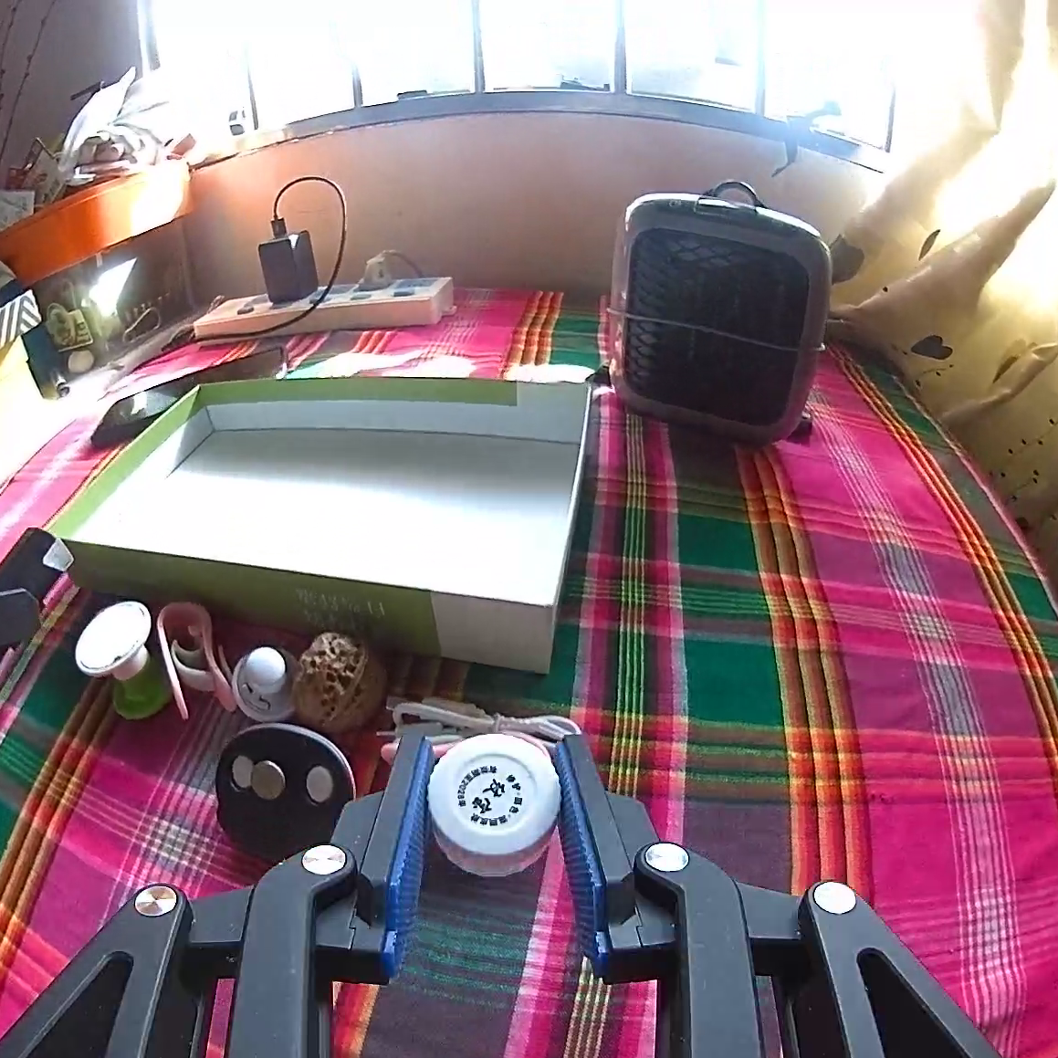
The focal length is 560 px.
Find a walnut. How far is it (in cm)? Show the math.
Pixel: (341, 684)
Edge pixels: (298, 674), (384, 695)
Span in pixels = √((384 - 298)² + (695 - 674)²) = 89 px
Physical span ≈ 2.8 cm
Distance from the camera = focal length × physical span / span in pixels = 560 × 2.8 / 89 = 17.6 cm
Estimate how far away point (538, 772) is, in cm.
10.8
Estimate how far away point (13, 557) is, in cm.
16.0
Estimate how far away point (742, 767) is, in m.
0.163
